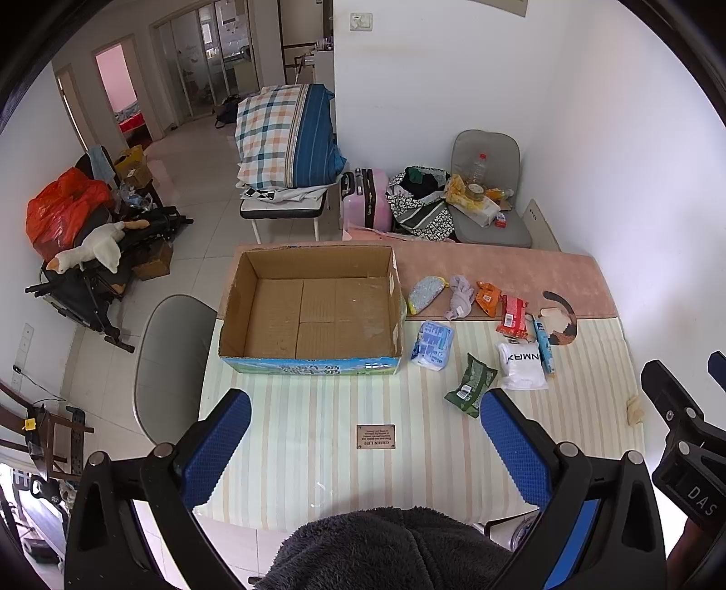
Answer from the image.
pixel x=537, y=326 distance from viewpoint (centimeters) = 59.8
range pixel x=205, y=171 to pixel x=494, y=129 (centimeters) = 251.3
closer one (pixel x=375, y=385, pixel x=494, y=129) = pixel x=375, y=385
